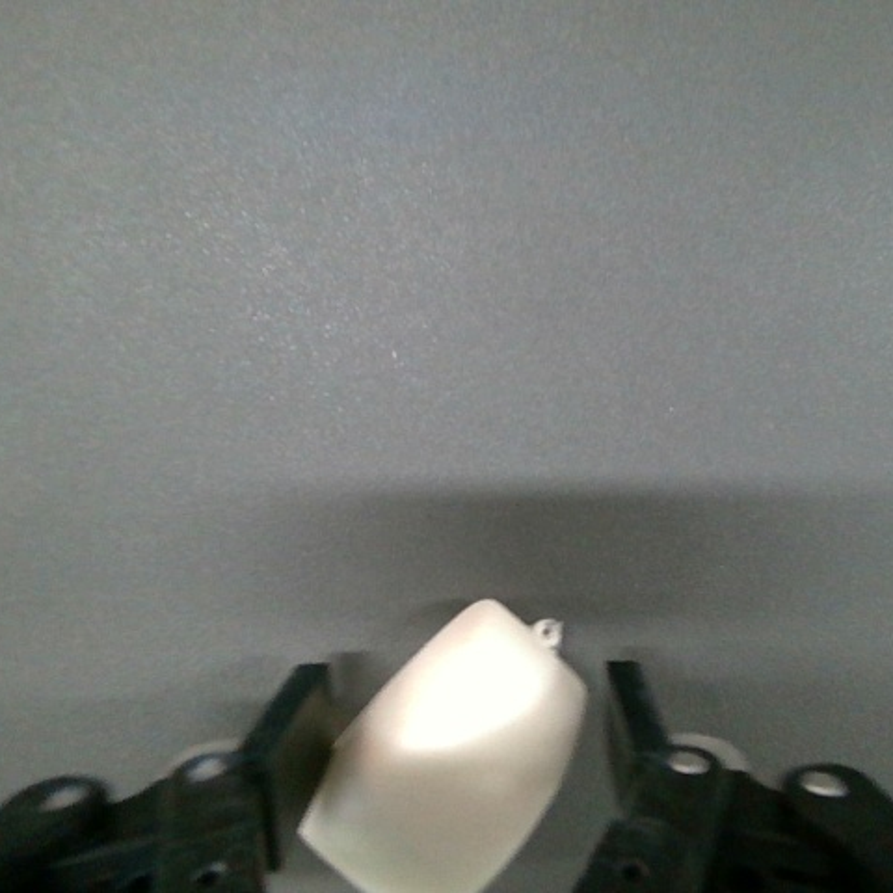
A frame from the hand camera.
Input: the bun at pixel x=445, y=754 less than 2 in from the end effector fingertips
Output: Yes.
